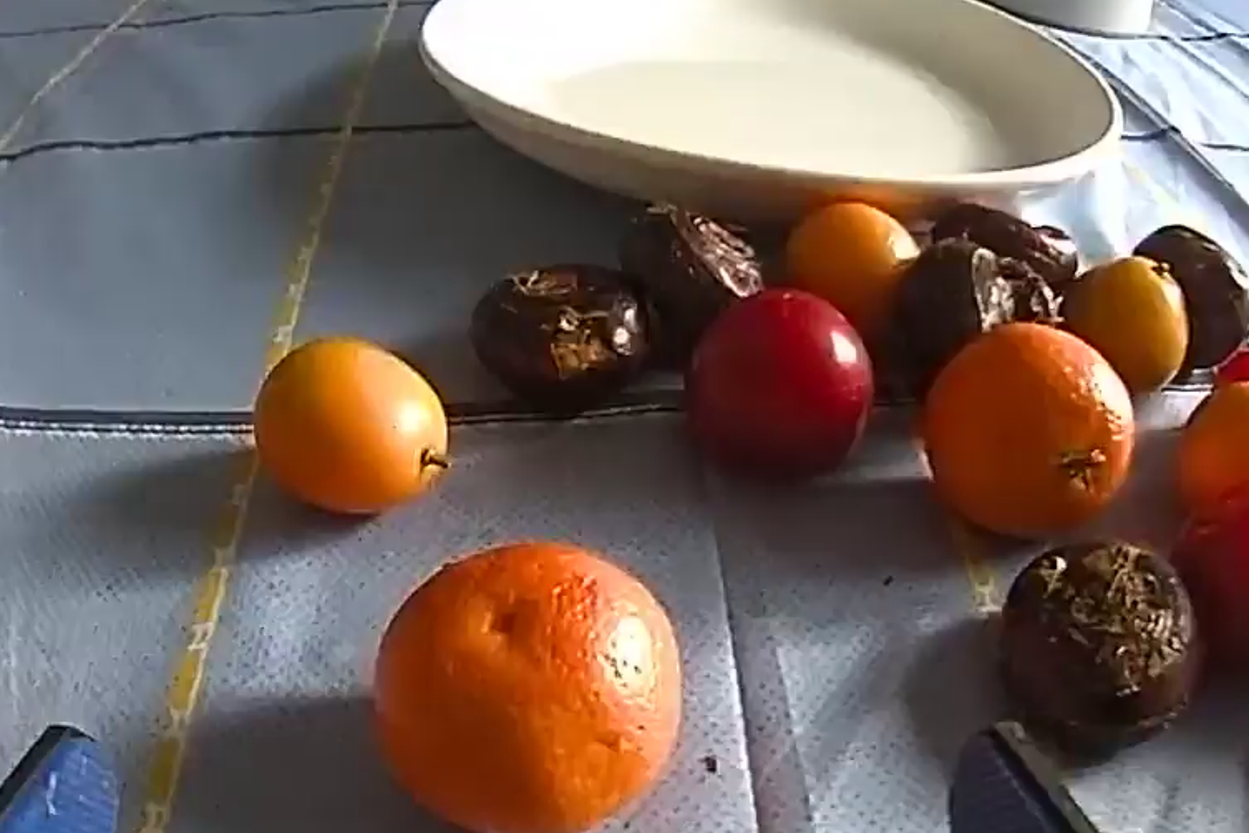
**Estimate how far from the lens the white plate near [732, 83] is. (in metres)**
0.385

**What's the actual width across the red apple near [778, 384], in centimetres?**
4.0

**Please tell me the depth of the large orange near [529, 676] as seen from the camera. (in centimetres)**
13.8

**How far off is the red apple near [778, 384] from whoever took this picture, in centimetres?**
20.6

